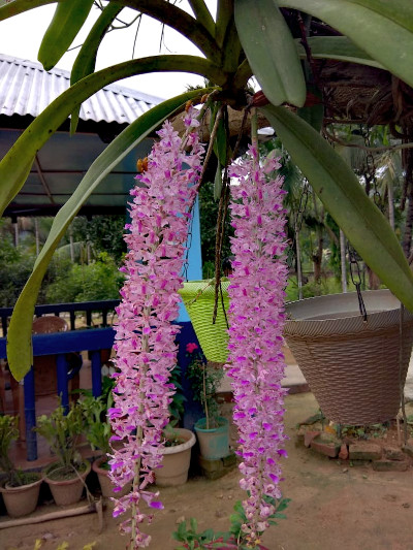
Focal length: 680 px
the green plastic hanging basket distance from lens:
4.2 feet.
